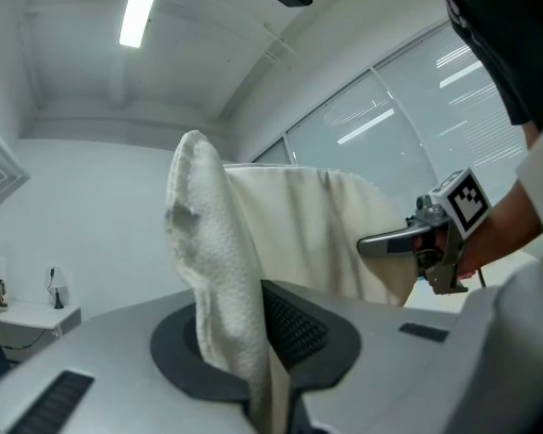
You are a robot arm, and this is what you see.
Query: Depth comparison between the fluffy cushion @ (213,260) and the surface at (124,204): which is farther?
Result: surface at (124,204)
